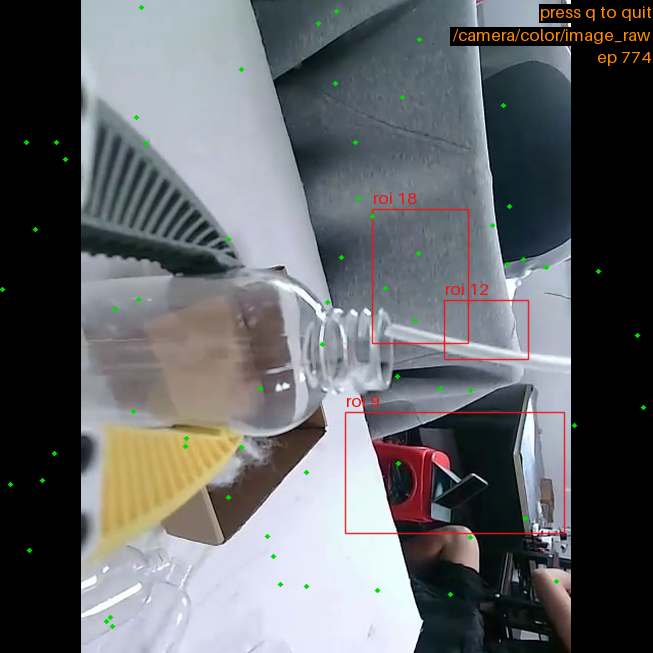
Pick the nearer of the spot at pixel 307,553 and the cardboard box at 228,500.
cardboard box at 228,500
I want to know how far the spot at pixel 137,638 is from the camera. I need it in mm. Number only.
286
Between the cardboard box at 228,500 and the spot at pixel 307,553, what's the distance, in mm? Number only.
169
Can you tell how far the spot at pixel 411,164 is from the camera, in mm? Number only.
473
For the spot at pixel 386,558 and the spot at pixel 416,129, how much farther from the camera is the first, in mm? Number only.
111
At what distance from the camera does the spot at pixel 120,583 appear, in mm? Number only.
279
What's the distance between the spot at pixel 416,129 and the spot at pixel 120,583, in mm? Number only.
446
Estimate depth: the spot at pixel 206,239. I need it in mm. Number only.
104
